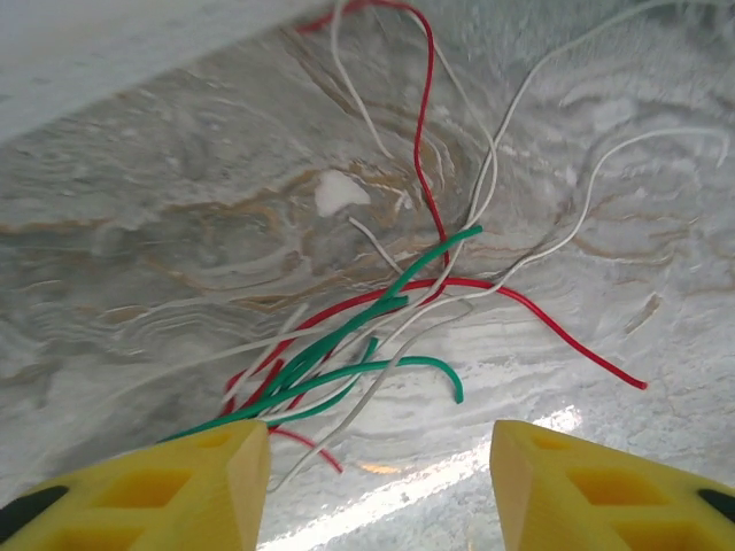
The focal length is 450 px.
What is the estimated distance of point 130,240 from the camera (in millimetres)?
169

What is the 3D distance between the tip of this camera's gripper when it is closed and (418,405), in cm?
9.6

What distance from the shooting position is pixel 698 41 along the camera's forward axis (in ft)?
0.704

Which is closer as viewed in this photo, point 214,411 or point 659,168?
point 214,411

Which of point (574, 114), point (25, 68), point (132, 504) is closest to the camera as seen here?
point (132, 504)

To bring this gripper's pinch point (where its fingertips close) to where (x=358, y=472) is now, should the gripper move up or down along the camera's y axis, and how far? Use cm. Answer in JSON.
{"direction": "down", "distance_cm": 4.4}

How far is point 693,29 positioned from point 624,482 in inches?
9.39

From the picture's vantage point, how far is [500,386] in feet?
0.629

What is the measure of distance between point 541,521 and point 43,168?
0.630 feet

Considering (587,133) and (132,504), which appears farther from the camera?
(587,133)

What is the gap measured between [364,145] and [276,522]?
0.154 m

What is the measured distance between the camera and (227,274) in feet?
0.572

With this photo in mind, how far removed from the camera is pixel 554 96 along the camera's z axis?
0.201m

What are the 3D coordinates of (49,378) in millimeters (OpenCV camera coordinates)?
(-118, 37, 162)

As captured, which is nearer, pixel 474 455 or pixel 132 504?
pixel 132 504

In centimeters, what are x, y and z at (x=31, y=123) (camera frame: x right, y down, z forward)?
(-12.5, -5.6, 16.2)

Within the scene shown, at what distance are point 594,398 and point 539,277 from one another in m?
0.060

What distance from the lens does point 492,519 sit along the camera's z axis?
0.620 ft

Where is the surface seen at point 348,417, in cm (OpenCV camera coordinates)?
(-1.0, 5.6, 18.0)

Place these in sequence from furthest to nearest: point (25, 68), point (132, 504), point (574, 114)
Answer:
point (574, 114) → point (25, 68) → point (132, 504)

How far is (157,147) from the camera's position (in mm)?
171

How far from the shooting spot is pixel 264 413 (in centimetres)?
17.5

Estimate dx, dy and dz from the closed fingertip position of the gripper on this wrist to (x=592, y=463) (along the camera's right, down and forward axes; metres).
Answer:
(0.034, -0.005, -0.022)

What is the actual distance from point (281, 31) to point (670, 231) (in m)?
0.194

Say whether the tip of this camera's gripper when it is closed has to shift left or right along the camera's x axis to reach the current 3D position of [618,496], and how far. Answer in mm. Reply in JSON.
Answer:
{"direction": "right", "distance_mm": 37}

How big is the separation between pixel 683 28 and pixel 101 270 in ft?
0.918

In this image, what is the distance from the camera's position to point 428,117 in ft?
0.624
